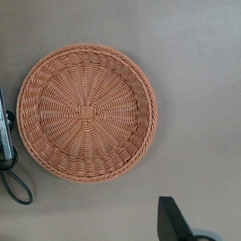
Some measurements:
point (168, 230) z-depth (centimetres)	12.7
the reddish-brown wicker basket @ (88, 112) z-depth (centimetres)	62.5
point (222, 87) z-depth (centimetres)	64.5
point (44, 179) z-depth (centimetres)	66.9
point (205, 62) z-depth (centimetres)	63.2
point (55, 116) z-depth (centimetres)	62.5
